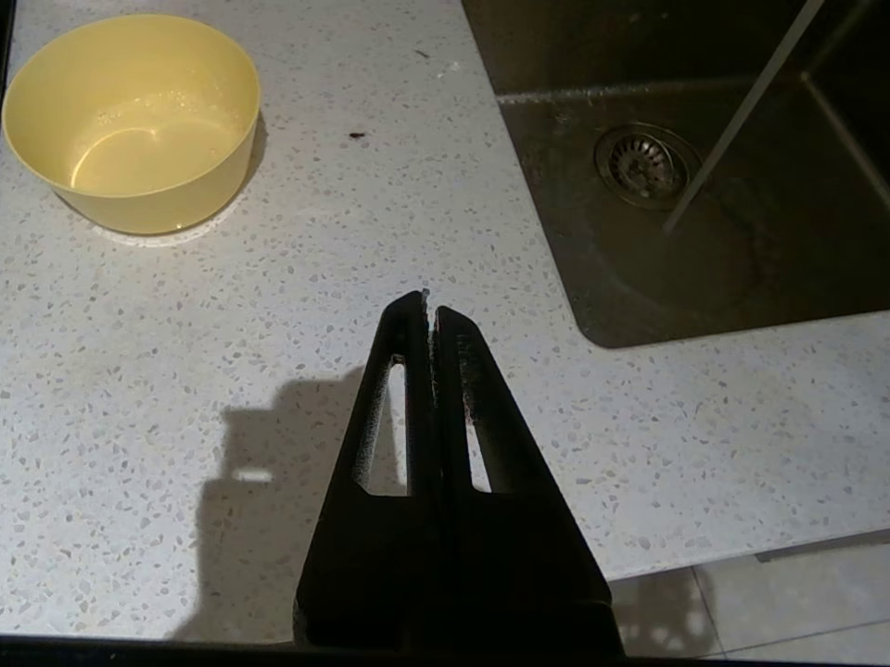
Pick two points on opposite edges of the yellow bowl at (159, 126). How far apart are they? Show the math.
True span ≈ 12.3 cm
Endpoints: (6, 99), (253, 143)
Span in pixels = √((253 - 6)² + (143 - 99)²) = 251 px
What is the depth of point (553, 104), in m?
0.663
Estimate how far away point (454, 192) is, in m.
0.340
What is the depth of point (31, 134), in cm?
30.5
